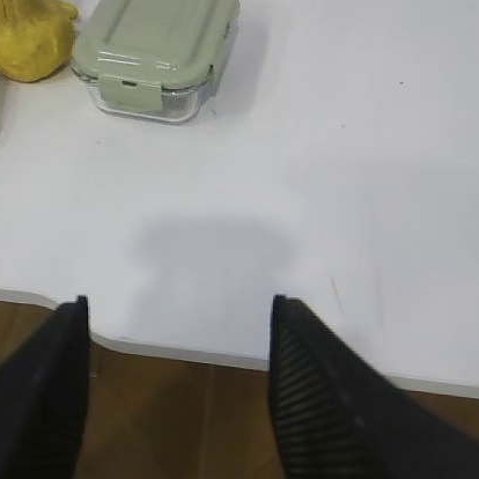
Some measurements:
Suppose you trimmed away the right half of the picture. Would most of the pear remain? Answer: yes
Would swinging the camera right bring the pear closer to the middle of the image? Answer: no
